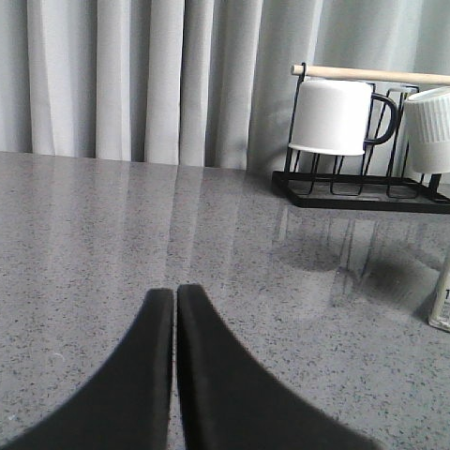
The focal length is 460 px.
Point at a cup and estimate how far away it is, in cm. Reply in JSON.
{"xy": [334, 107], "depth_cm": 56.6}
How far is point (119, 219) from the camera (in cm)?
52.6
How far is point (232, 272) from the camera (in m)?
0.424
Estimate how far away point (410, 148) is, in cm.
63.6
